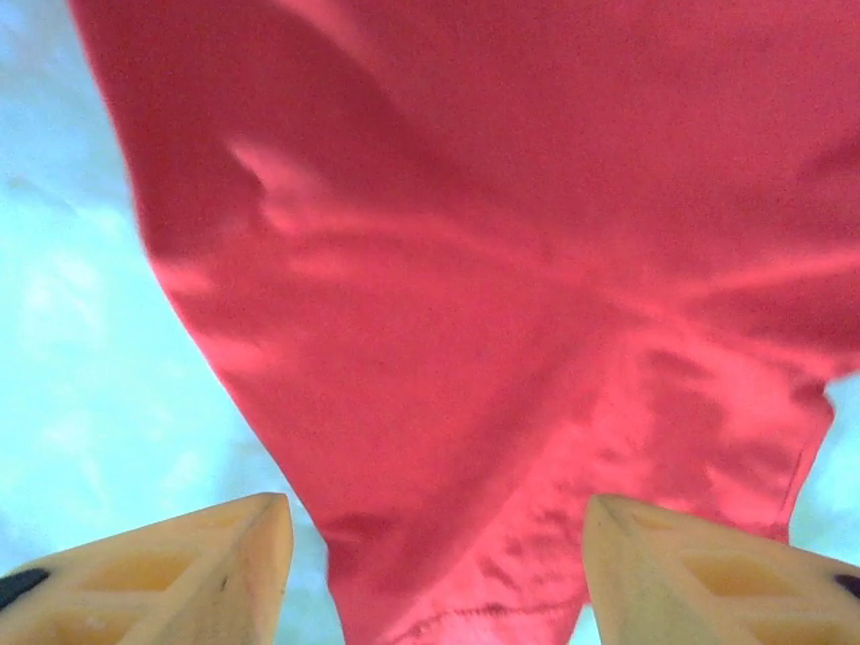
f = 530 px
claw alignment to the red cloth @ (505, 261): Right 2.0 cm, up 1.0 cm
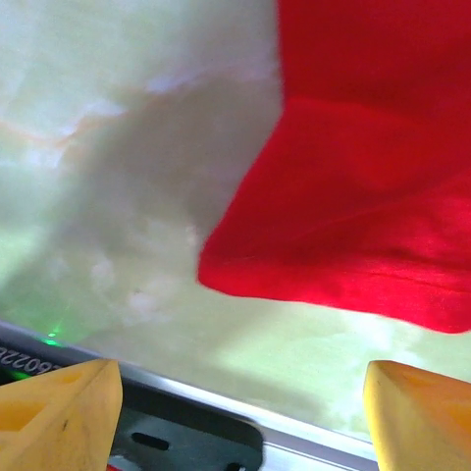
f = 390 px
claw alignment to the red cloth @ (394, 195): Right 4.3 cm, up 3.0 cm
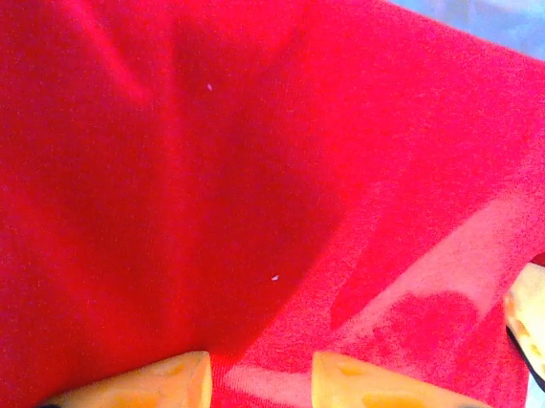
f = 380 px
claw alignment to the red t-shirt @ (261, 183): Right 0.0 cm, up 3.5 cm
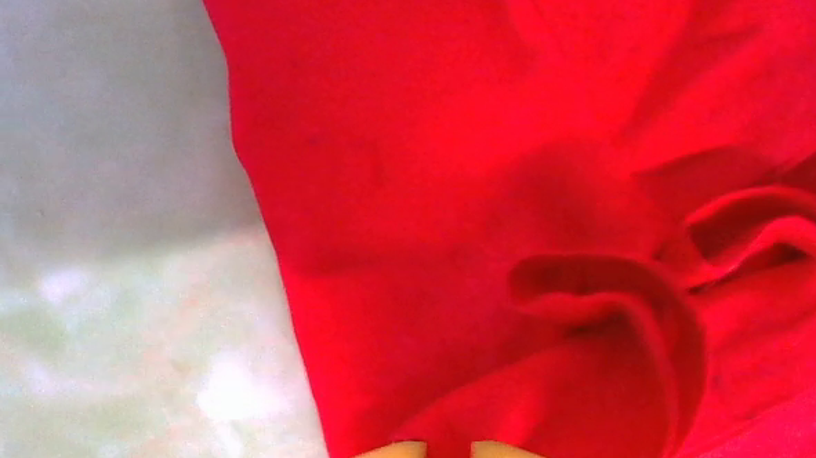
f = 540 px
claw alignment to the red cloth @ (566, 171): Right 2.9 cm, up 2.6 cm
